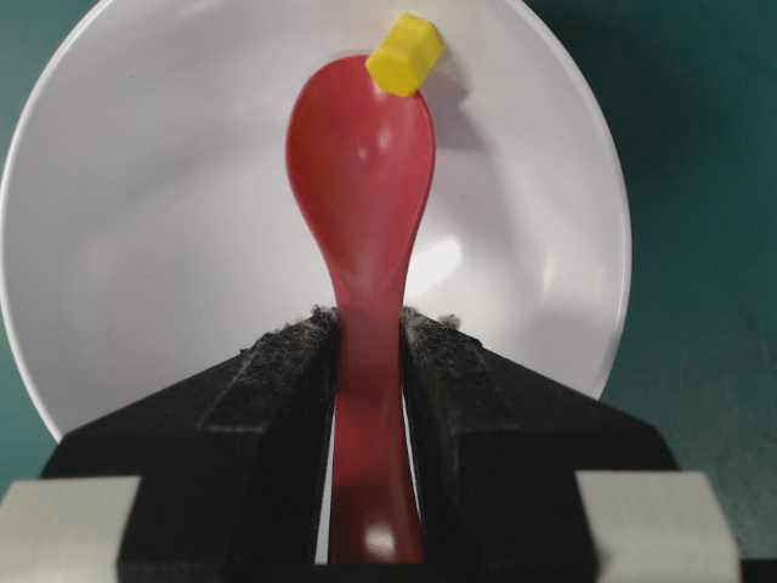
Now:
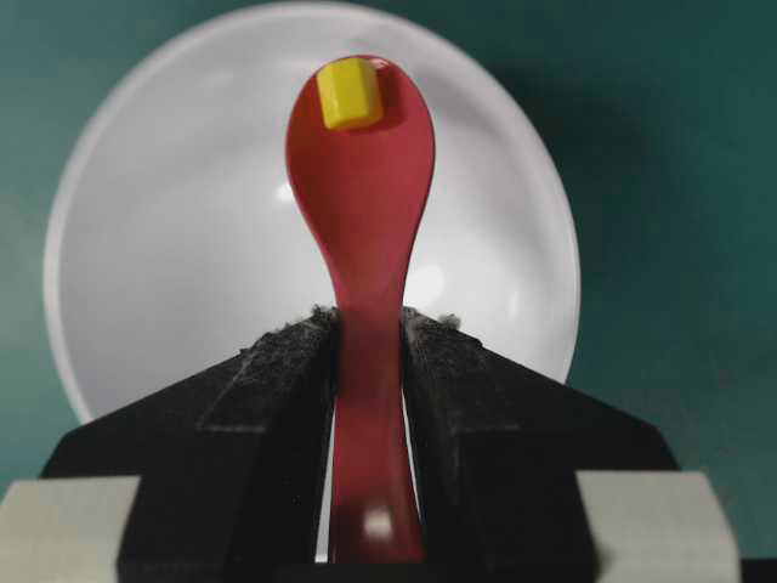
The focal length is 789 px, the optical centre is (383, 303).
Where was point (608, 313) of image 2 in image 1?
[648, 289]
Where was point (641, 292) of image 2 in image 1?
[685, 265]
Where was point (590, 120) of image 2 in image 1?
[634, 75]
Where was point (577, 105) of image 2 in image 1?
[620, 57]
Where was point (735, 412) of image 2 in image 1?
out of view
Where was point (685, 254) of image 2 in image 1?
[735, 225]
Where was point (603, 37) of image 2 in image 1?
out of view
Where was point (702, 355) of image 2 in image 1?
[749, 334]
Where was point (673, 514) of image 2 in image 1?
on the gripper
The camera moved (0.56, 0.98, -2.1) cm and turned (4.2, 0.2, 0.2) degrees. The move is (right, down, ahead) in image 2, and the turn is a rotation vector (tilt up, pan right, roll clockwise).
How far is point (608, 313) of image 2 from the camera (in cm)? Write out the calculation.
Match in image 1: (648, 289)
Lens distortion: small
Without the rotation = (648, 289) rotated by (-4.2, -0.2, -0.2) degrees = (645, 346)
Disparity in x = 645 − 608 = 37 px
Pixels from centre = 645 − 383 = 262 px
Depth = (focal length × move right − pixels from centre × move ahead) ÷ disparity = (789 × 0.56 − 262 × (-2.1)) ÷ 37 = (441.84 − (-550.2)) ÷ 37 = 992.04 ÷ 37 = 26.8 cm
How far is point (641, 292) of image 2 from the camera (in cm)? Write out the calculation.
Match in image 1: (685, 265)
Lens distortion: small
Without the rotation = (685, 265) rotated by (-4.2, -0.2, -0.2) degrees = (682, 322)
Disparity in x = 682 − 641 = 41 px
Pixels from centre = 682 − 383 = 299 px
Depth = (focal length × move right − pixels from centre × move ahead) ÷ disparity = (789 × 0.56 − 299 × (-2.1)) ÷ 41 = (441.84 − (-627.9)) ÷ 41 = 1069.74 ÷ 41 = 26.1 cm
